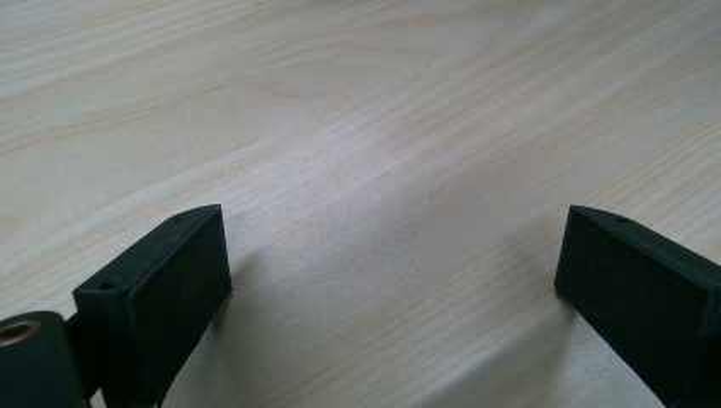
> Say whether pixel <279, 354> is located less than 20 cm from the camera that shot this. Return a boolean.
True
